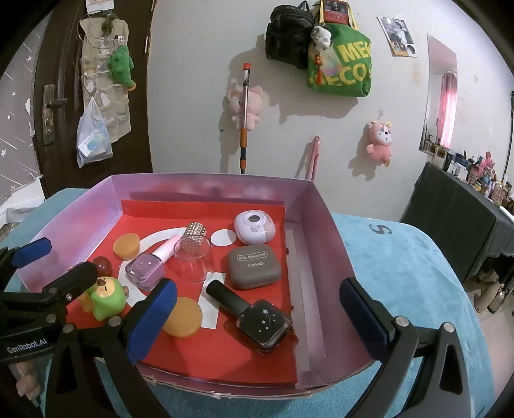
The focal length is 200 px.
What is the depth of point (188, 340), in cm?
13.3
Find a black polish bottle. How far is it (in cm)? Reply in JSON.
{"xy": [261, 321], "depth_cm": 13.4}
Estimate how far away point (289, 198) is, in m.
0.260
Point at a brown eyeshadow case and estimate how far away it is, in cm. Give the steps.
Pixel: (254, 266)
Endpoints: (229, 271), (278, 261)
Apparent size = √((278 − 229)² + (271 − 261)²) = 50 px
True size ≈ 4.8 cm
Distance = focal length × true size ÷ apparent size = 200 × 4.8 ÷ 50 = 19.2 cm
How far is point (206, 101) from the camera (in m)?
0.949
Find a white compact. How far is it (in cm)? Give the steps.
Pixel: (254, 225)
Endpoints: (235, 228), (274, 225)
Apparent size = √((274 − 235)² + (228 − 225)²) = 39 px
True size ≈ 4.6 cm
Distance = focal length × true size ÷ apparent size = 200 × 4.6 ÷ 39 = 23.6 cm
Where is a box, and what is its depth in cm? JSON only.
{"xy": [331, 353], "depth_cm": 12.1}
